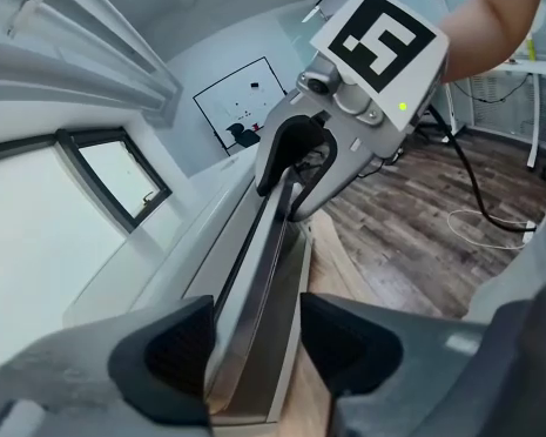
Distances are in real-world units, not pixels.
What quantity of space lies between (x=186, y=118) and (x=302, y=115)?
2652mm

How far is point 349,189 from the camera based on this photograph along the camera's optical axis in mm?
1660

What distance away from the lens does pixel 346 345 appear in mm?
74

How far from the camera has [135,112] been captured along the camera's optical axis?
4.214ft

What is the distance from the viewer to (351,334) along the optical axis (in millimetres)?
71

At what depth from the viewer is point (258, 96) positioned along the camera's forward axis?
2084mm

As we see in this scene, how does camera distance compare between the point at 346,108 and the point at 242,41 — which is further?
the point at 242,41

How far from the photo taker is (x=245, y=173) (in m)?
0.21

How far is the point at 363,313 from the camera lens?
7.6cm

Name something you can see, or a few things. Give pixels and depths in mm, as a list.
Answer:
- handle (265, 254): 124 mm

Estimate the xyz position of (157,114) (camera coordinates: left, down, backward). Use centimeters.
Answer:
(149.5, -137.6, -181.6)

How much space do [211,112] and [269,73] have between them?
0.95 metres

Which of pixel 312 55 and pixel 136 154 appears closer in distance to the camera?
pixel 136 154

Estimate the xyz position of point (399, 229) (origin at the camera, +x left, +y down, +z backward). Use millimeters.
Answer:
(-867, 85, -1105)

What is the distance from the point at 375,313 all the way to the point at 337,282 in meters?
0.29

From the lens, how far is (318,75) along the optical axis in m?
0.10

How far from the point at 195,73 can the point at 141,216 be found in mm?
2061

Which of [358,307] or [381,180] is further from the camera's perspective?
[381,180]
